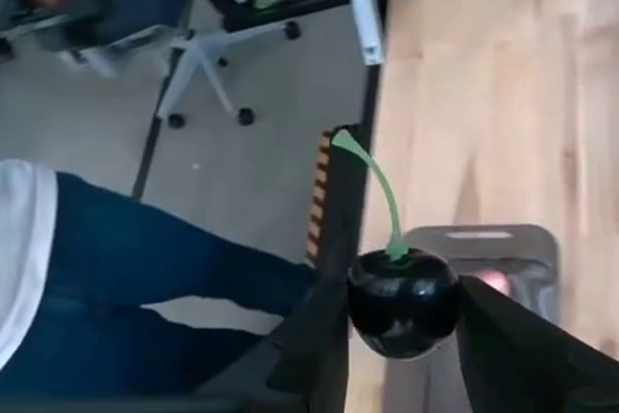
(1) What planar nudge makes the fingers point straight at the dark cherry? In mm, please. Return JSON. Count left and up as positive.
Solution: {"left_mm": 2, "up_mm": 7}
